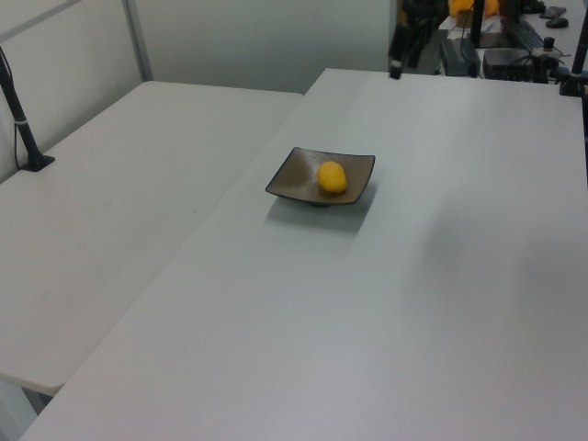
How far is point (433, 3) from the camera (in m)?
0.979
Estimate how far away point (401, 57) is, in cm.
100.2
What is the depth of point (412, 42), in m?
1.018
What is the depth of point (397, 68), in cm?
103.3
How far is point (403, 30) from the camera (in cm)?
98.4
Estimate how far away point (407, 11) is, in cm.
99.8
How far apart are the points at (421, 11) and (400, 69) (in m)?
0.106
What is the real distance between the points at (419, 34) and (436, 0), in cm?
6.4
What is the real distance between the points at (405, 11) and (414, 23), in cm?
2.7
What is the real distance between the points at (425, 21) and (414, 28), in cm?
5.4
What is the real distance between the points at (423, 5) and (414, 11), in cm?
1.7
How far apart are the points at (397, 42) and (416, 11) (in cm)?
6.3
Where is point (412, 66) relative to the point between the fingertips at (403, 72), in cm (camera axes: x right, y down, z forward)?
2.4, -1.9, 3.0
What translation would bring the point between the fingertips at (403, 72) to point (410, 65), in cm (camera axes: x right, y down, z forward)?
1.9, -2.1, 3.2
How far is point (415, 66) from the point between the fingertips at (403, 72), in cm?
4.4
